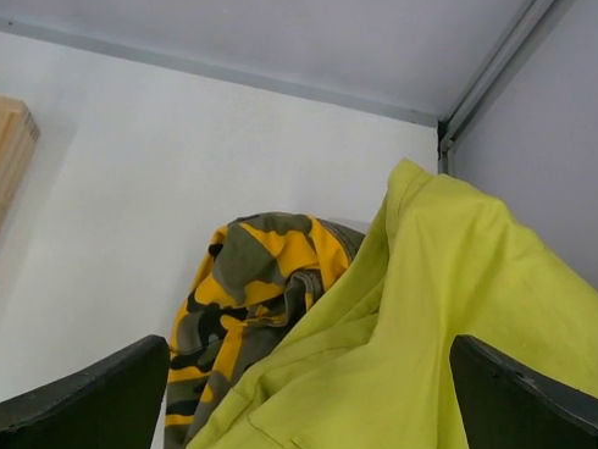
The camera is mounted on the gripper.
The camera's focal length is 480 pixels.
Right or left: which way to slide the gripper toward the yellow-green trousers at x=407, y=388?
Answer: right
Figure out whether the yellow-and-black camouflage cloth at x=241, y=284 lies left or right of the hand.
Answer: left
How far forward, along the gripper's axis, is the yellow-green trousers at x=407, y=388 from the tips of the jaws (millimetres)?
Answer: approx. 57mm
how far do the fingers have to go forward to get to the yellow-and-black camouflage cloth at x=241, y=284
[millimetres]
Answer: approx. 127mm
